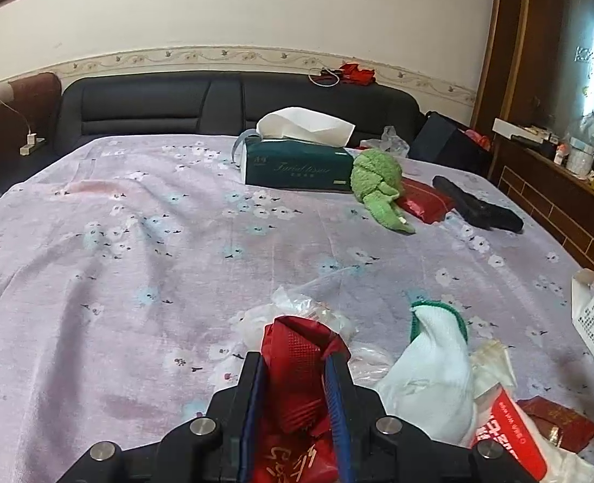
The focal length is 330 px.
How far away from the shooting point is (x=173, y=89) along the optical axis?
1.354m

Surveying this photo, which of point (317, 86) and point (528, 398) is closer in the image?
point (528, 398)

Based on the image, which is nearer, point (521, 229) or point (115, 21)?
point (521, 229)

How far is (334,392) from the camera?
0.095m

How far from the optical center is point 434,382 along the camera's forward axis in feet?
0.418

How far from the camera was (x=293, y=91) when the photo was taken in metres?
1.396

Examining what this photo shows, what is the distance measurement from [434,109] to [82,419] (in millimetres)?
1899

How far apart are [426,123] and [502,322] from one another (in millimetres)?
1264

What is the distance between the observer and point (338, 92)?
1417mm

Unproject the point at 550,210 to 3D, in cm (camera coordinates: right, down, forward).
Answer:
(80.0, -12.2, 83.0)

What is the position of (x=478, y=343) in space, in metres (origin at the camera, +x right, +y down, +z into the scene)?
(0.149, 0.080, 0.234)

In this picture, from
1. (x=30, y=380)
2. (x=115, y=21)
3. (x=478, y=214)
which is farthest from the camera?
(x=115, y=21)

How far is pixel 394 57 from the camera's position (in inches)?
59.39

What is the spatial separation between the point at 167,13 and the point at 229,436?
6.254 ft

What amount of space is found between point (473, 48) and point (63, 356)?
6.823 ft

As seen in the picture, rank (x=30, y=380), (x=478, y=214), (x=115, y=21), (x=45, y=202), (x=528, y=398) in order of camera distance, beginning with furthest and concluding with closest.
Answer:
1. (x=115, y=21)
2. (x=478, y=214)
3. (x=45, y=202)
4. (x=528, y=398)
5. (x=30, y=380)

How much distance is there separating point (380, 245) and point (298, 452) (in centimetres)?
27.0

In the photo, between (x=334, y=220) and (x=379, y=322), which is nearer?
(x=379, y=322)

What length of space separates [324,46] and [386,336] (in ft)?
5.403

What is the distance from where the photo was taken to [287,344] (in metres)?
0.118

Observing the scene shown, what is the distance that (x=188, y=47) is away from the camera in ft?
4.757

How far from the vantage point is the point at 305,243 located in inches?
12.97

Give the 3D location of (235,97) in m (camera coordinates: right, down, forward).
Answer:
(-0.269, -0.646, 1.375)
